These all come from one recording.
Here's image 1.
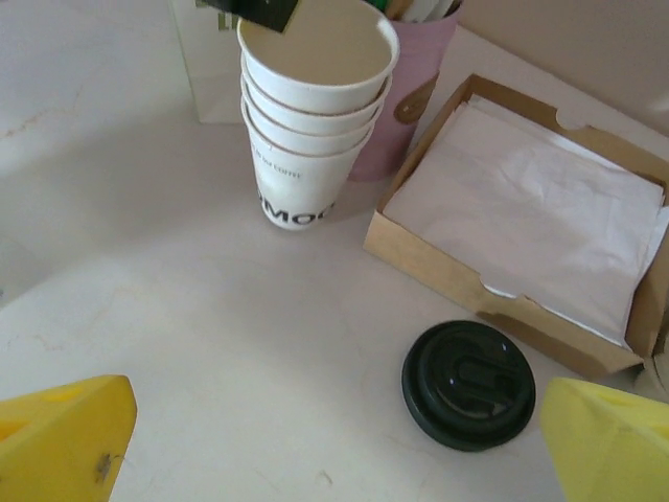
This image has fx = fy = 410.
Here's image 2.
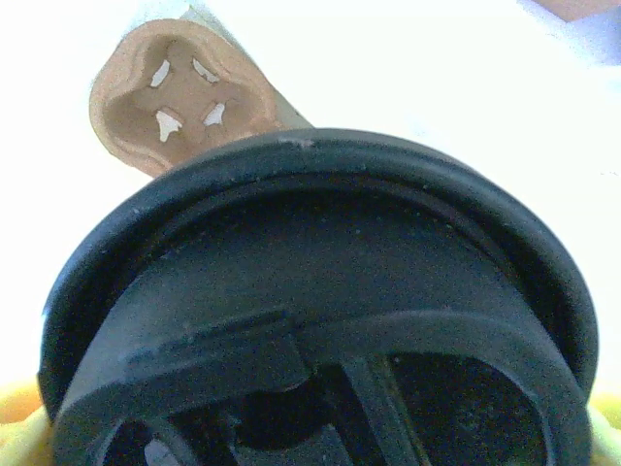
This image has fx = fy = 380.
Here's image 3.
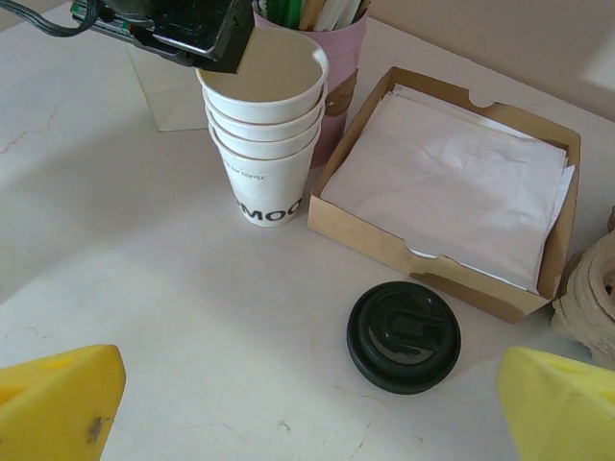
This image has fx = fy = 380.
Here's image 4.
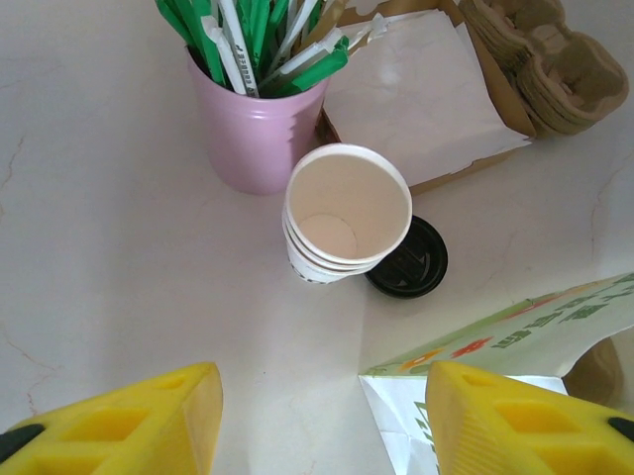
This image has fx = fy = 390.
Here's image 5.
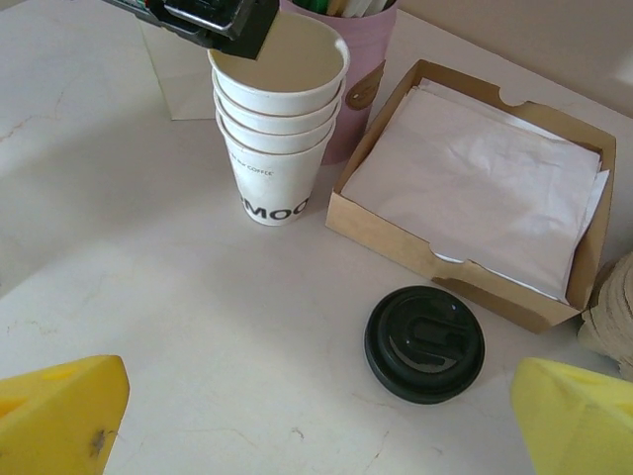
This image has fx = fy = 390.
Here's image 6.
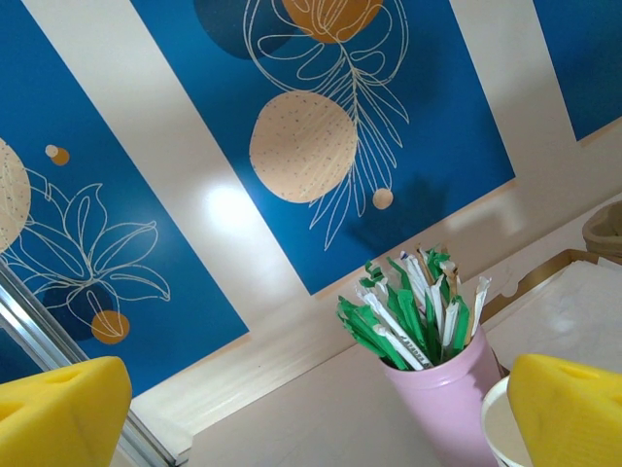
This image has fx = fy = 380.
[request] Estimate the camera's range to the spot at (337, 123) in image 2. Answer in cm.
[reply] 31.1 centimetres
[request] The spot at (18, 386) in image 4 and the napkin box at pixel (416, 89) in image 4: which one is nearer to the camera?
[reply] the spot at (18, 386) in image 4
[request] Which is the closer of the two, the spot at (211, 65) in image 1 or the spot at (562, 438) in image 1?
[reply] the spot at (562, 438) in image 1
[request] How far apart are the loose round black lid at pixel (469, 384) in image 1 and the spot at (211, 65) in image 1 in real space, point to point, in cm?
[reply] 33.2 centimetres
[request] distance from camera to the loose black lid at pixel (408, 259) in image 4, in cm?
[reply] 40.6 centimetres
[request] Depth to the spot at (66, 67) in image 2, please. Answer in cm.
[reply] 28.9 centimetres
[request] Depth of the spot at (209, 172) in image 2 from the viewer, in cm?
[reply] 6.4 centimetres
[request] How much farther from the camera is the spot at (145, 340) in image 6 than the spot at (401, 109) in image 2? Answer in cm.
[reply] 33.5 centimetres
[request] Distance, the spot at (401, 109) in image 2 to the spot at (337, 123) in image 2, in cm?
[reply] 5.4 centimetres
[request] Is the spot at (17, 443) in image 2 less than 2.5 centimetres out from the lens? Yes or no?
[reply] no
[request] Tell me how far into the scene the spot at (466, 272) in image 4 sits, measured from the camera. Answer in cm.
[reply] 42.0 centimetres
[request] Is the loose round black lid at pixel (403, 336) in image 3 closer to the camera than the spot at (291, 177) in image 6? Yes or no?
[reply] yes
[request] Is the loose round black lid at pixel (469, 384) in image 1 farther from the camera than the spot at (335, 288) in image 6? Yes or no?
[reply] no
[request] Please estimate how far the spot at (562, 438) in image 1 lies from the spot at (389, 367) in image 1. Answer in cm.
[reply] 22.4 centimetres
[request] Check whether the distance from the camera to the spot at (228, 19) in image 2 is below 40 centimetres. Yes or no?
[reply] yes
